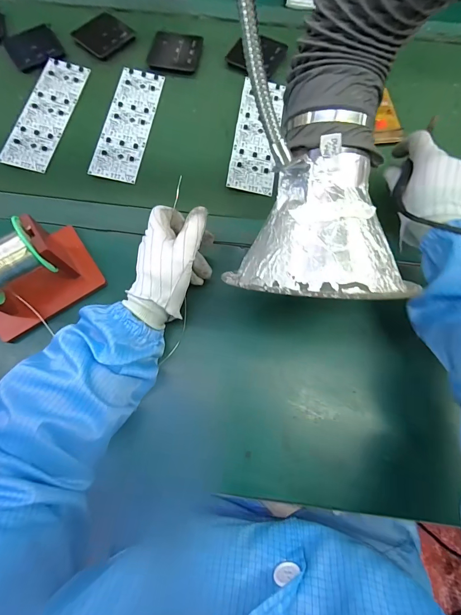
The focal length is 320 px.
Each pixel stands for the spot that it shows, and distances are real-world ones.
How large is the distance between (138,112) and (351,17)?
1.225 feet

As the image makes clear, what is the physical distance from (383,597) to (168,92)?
656mm

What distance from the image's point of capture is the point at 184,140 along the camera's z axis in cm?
50.0

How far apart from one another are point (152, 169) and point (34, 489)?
416 millimetres

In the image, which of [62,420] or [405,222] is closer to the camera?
[62,420]

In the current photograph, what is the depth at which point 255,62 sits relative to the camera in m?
0.210

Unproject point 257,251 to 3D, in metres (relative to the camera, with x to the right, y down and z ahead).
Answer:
(0.023, -0.049, 0.278)

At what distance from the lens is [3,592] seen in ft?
0.673

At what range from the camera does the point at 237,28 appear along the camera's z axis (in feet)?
1.834

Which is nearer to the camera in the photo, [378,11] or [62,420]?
[378,11]

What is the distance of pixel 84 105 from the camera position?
0.508 meters

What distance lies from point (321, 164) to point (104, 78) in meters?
0.468

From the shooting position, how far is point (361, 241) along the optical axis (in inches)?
9.66

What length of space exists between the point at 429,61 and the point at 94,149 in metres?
0.585

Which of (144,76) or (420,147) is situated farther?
(144,76)

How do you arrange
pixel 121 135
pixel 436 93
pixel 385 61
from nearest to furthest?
pixel 385 61 → pixel 121 135 → pixel 436 93

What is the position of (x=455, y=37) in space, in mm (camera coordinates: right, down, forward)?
(405, -488, 578)

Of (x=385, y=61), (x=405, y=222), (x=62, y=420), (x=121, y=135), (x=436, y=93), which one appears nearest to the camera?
(x=385, y=61)

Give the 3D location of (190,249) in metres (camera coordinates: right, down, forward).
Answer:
(-0.044, -0.063, 0.347)

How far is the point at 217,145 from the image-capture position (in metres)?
0.502

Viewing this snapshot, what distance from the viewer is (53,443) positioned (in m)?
0.291

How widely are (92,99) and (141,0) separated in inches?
11.18

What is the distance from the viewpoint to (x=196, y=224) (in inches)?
13.81
